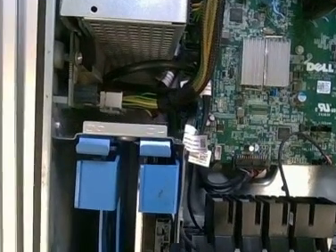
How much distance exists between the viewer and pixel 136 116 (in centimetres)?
27.5

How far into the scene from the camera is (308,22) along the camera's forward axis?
33.3 centimetres

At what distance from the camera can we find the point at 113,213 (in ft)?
0.73

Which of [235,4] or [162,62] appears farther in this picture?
[235,4]

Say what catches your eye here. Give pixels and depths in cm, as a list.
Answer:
- green motherboard (326, 82): 33.4 cm
- disk (158, 225): 19.3 cm

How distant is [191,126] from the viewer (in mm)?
271

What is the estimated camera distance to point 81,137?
0.19 m

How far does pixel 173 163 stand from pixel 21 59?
22.4 centimetres

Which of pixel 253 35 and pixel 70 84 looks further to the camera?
pixel 253 35

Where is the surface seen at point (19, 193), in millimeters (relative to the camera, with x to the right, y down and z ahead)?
(-148, 67, 343)

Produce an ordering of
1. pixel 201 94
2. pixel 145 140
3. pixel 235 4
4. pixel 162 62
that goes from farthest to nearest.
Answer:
pixel 235 4, pixel 201 94, pixel 162 62, pixel 145 140

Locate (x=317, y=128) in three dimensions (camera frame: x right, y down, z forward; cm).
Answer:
(14.0, 0.3, 33.0)

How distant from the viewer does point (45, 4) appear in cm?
17.1

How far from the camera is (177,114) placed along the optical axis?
0.899ft

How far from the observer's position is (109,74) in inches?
9.91

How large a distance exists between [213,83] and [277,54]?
0.205ft

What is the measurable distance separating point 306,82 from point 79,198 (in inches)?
9.63

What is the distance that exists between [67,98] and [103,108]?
0.06 m
